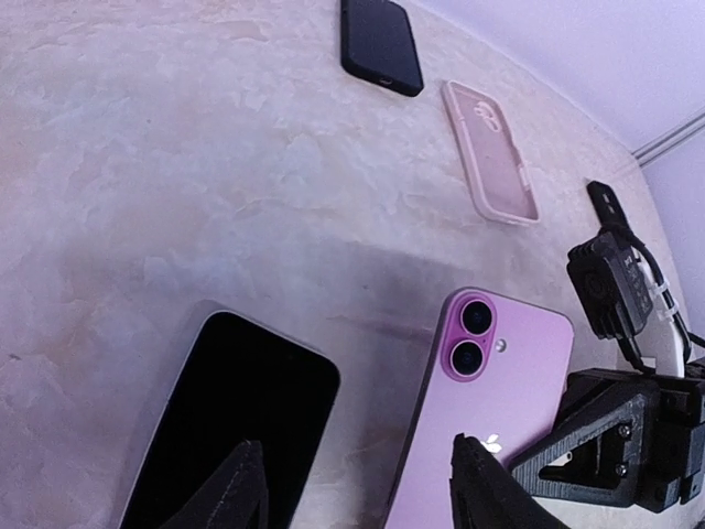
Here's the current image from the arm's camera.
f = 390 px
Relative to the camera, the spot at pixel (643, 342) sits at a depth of 16.8cm.
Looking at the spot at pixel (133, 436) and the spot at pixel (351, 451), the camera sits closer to the spot at pixel (133, 436).
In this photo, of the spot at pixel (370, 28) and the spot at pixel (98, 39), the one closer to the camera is the spot at pixel (98, 39).
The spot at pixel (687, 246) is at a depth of 59.0cm.
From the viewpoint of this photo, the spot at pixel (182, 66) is 21.7cm away.
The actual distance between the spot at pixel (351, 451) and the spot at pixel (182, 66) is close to 25.3cm.
